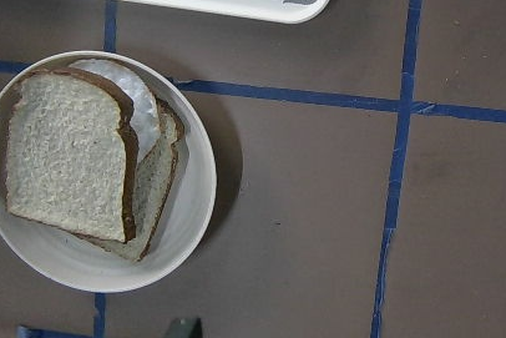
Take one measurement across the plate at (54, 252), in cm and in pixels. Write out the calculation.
True size ≈ 19.9 cm
Edges: (97, 51), (97, 291)
Size in pixels = 291 - 51 = 240 px
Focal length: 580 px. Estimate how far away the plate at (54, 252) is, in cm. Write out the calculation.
Depth = focal length · true size / size in pixels = 580 · 19.9 / 240 = 48.1 cm
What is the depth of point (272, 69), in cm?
46.8
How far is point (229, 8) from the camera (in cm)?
45.7
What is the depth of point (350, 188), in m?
0.477
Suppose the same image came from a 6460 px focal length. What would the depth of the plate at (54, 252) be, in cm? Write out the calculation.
Depth = focal length · true size / size in pixels = 6460 · 19.9 / 240 = 535.6 cm
